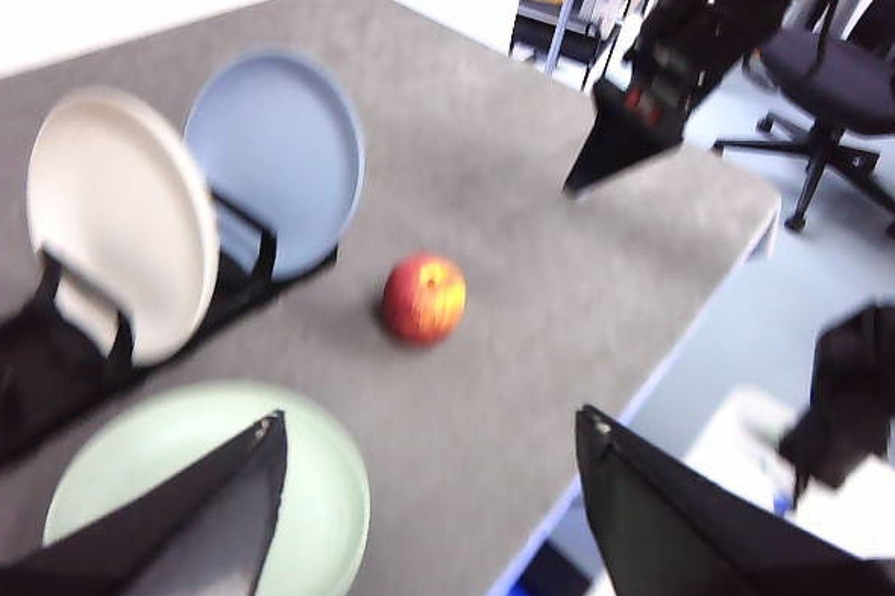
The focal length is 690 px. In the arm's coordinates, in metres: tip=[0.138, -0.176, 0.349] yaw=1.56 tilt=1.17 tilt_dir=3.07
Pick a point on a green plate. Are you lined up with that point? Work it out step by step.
Green plate: at (317, 490)
Where the gripper would land, going straight down: below the picture
Offset right in the picture ≈ -0.033 m
Offset up in the picture ≈ 0.177 m
Picture right, in the arm's axes = (cos(yaw), sin(yaw)) = (cos(1.56), sin(1.56)) = (0.011, 1.000)
Picture up, in the arm's axes = (-sin(yaw), cos(yaw)) = (-1.000, 0.011)
Move = offset right × picture right + offset up × picture up = -0.033 × (0.011, 1.000) + 0.177 × (-1.000, 0.011) = (-0.177, -0.031) m
New position = tip + move = (0.138, -0.176) + (-0.177, -0.031) = (-0.039, -0.207) m
Distance to move = √((-0.177)² + (-0.031)²) = 0.180 m
Lined up (within 0.02 m)? 0.180 ≥ 0.02, so no
